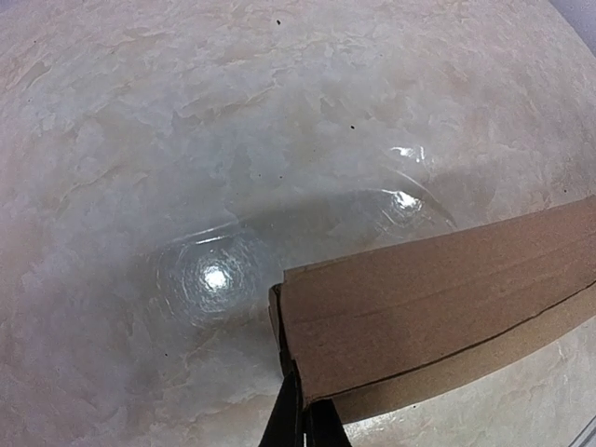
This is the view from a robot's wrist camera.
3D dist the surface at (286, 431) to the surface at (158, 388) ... 14.3 centimeters
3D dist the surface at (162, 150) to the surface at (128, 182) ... 3.2 centimeters
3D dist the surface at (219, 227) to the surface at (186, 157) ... 5.5 centimeters
